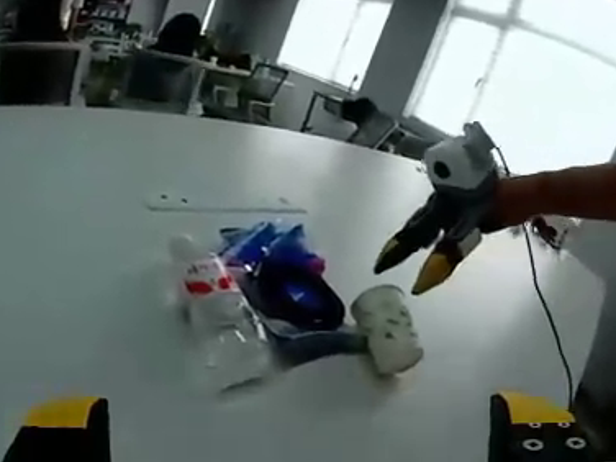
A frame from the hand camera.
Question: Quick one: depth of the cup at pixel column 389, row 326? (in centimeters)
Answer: 34.4 cm.

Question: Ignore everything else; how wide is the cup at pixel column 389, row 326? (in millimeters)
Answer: 57 mm.

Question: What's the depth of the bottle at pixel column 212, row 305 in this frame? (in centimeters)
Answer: 29.0 cm.

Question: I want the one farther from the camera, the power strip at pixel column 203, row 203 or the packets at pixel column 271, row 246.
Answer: The power strip.

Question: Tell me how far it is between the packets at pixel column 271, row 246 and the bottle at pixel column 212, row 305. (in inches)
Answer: 5.7 in.

